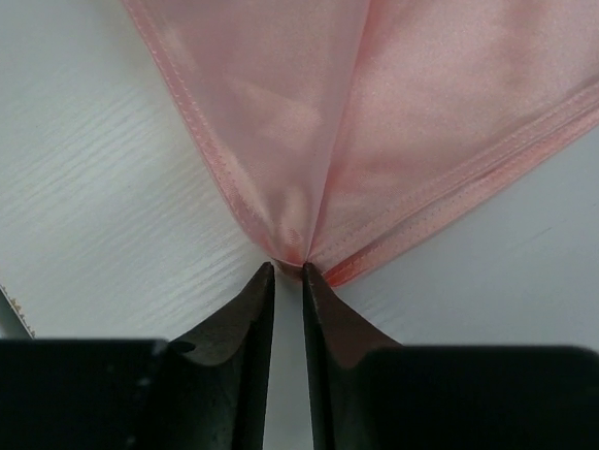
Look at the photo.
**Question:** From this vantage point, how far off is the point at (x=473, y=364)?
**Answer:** ~33 millimeters.

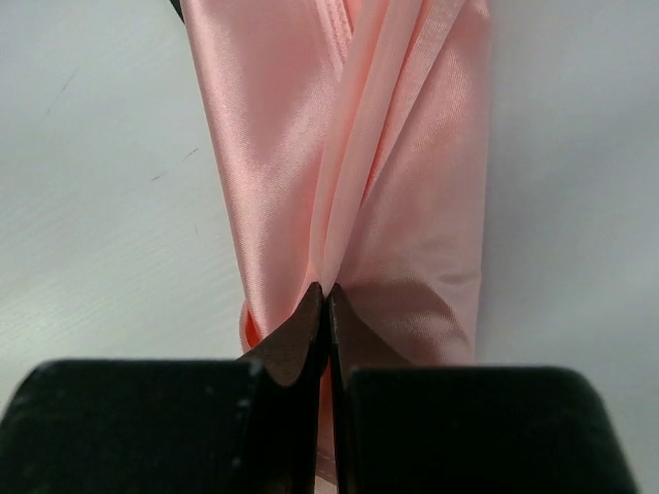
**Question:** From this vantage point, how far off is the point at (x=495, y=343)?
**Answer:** ~143 millimeters.

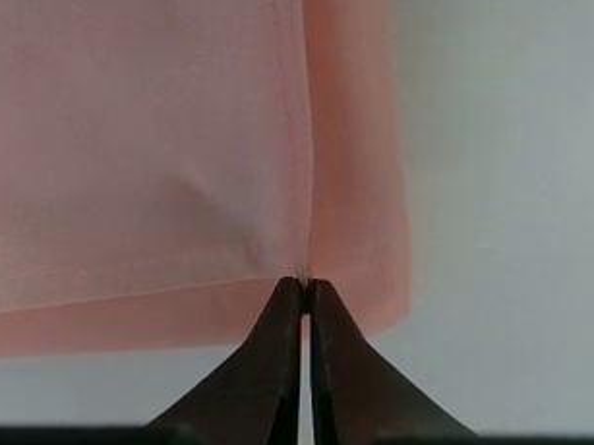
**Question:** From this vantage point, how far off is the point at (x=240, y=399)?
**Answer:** ~88 millimeters.

